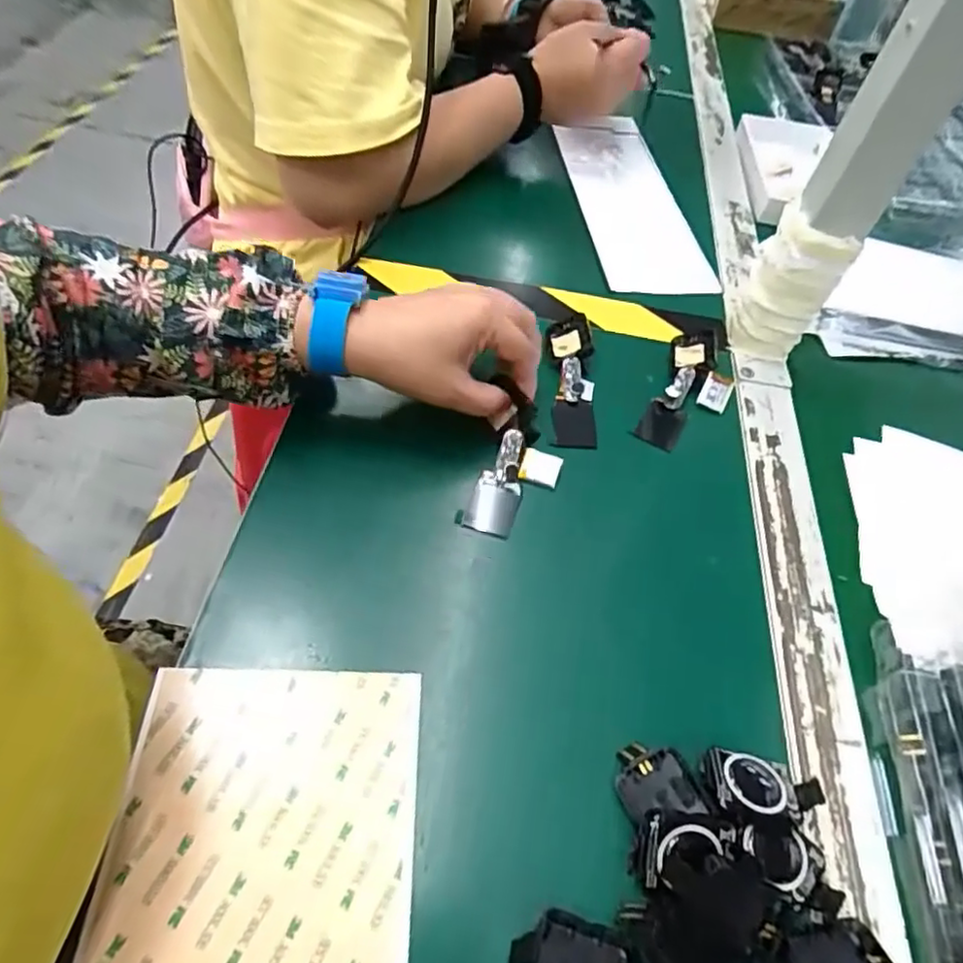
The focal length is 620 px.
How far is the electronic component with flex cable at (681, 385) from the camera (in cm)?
43.5
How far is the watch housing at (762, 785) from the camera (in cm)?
28.6
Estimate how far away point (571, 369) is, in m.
0.422
